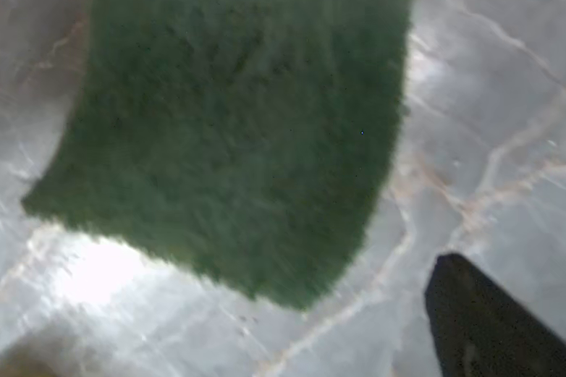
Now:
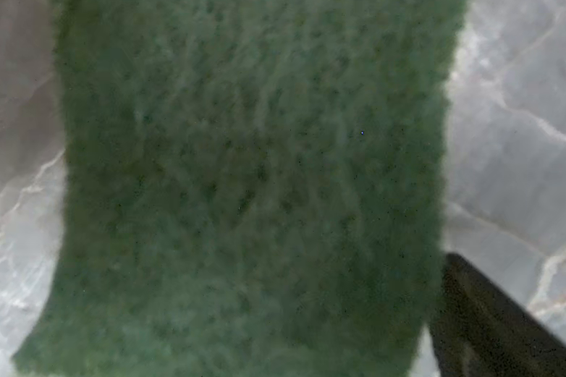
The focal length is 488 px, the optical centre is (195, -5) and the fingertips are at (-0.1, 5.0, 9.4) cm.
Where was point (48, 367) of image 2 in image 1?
[53, 209]
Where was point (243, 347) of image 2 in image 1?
[227, 199]
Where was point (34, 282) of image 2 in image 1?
[38, 153]
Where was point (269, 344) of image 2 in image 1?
[250, 197]
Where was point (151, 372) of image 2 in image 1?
[144, 219]
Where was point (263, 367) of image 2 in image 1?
[242, 219]
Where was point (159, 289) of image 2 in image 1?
[159, 138]
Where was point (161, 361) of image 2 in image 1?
[154, 209]
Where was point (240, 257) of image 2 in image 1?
[232, 112]
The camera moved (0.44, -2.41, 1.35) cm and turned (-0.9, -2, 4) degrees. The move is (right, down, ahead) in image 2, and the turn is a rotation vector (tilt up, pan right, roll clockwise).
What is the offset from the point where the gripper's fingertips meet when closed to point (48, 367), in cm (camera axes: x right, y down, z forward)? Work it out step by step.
Same point in image 1: (53, 209)
Lens distortion: small
With the camera's turn undone = (53, 209) rotated by (0.9, 2, -4) degrees = (87, 207)
Disparity in y = 207 − 367 = -160 px
Pixels from centre = 207 − (-5) = 212 px
Depth = (focal length × move down − pixels from centre × move ahead) ÷ disparity = (488 × (-2.41) − 212 × 1.35) ÷ (-160) = (-1176.08 − 286.2) ÷ (-160) = -1462.28 ÷ (-160) = 9.1 cm
Right of the camera ≈ -2.8 cm
Down from the camera ≈ 6.5 cm
Offset = (right, down, depth) − fingertips = (-2.8, 6.5, 9.1) − (-0.1, 5.0, 9.4) = (-2.7, 1.5, -0.3) cm
Between the fingers? maybe
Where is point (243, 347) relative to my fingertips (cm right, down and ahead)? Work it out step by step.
Same point in image 1: (227, 199)
Lens distortion: small
With the camera's turn undone = (227, 199) rotated by (0.9, 2, -4) degrees = (258, 187)
Disparity in y = 187 − 347 = -160 px
Pixels from centre = 187 − (-5) = 192 px
Depth = (focal length × move down − pixels from centre × move ahead) ÷ disparity = (488 × (-2.41) − 192 × 1.35) ÷ (-160) = (-1176.08 − 259.2) ÷ (-160) = -1435.28 ÷ (-160) = 9.0 cm
Right of the camera ≈ 0.9 cm
Down from the camera ≈ 6.1 cm
Offset = (right, down, depth) − fingertips = (0.9, 6.1, 9.0) − (-0.1, 5.0, 9.4) = (1.0, 1.1, -0.4) cm
Between the fingers? yes
